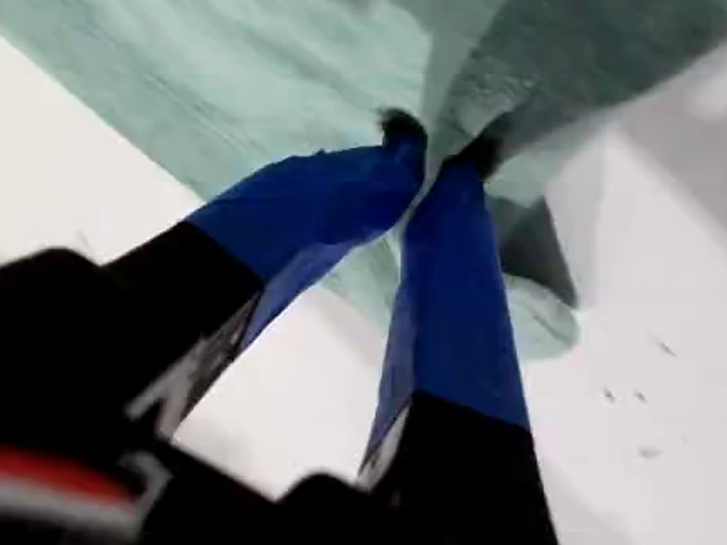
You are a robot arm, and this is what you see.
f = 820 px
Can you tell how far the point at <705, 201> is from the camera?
18.7 cm
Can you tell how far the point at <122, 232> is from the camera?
31.8 cm
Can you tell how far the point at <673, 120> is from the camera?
17.7 cm
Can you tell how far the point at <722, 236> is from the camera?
19.1 cm
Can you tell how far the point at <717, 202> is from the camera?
18.6 cm
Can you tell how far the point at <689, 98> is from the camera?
17.2 cm
